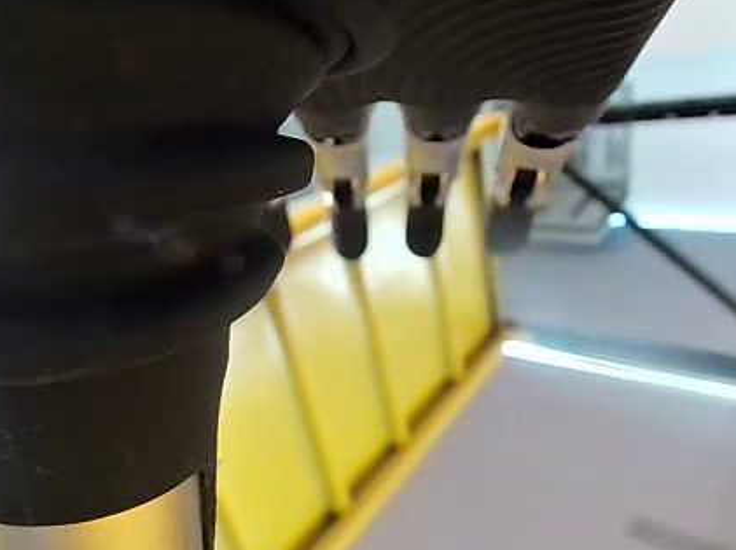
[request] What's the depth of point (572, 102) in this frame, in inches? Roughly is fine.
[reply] ~4 inches.
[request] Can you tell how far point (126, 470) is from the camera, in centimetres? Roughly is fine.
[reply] ~7 centimetres.
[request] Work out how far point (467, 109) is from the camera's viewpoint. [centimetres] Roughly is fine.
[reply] ~11 centimetres.
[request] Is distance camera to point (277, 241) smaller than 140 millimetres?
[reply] Yes.
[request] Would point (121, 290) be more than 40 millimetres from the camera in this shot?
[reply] Yes.
